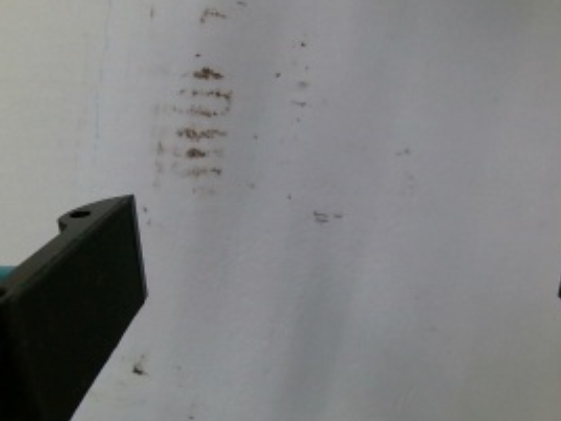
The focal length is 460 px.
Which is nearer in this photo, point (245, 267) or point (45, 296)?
point (45, 296)

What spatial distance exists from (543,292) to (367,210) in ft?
0.359

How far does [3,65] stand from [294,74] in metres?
0.172

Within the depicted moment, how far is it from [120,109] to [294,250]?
12.9 centimetres

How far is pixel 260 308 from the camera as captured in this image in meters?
0.268

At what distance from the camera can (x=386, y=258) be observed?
256mm

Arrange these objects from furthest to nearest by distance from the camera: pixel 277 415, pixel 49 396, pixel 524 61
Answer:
pixel 277 415 > pixel 524 61 > pixel 49 396

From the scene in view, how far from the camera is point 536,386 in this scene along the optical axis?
9.89 inches

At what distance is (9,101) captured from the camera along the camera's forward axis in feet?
0.910

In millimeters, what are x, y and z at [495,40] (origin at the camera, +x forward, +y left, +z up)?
(239, -118, 93)

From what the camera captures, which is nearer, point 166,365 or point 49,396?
point 49,396

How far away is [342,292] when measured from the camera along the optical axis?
26.1cm

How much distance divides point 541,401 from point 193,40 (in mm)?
286

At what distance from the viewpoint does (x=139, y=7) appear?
0.860 ft

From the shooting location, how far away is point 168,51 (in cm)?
26.2

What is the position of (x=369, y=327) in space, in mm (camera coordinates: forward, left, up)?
(261, -52, -68)

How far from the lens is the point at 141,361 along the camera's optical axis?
0.919 ft

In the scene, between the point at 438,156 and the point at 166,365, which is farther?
the point at 166,365

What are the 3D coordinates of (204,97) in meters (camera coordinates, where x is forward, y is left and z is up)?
(0.262, 0.043, 0.065)

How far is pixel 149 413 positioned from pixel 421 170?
0.217 meters

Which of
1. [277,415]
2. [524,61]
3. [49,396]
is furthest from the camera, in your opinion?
[277,415]

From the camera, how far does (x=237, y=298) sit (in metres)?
0.269
